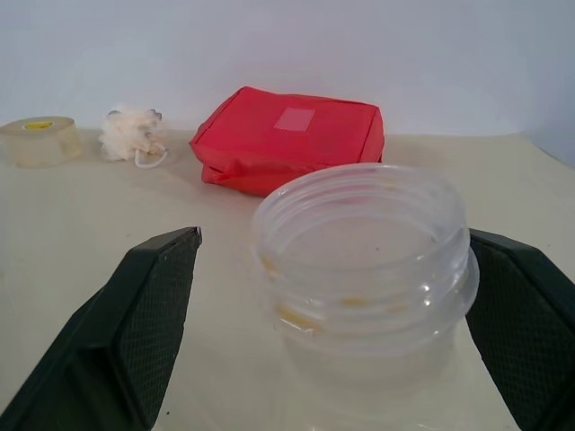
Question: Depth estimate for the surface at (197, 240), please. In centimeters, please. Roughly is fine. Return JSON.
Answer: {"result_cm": 10}

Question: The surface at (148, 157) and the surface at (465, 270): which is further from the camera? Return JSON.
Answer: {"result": "surface at (148, 157)"}

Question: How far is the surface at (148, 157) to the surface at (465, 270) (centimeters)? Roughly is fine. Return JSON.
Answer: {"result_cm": 54}

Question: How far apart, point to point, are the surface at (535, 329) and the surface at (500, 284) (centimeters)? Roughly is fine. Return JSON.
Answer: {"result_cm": 1}

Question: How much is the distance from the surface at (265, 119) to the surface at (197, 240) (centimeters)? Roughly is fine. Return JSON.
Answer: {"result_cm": 44}

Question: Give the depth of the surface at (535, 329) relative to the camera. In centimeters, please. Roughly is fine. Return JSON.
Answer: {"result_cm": 6}

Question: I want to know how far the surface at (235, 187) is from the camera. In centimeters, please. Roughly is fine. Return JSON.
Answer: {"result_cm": 46}

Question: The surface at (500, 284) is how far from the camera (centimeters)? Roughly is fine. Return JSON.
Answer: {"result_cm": 7}

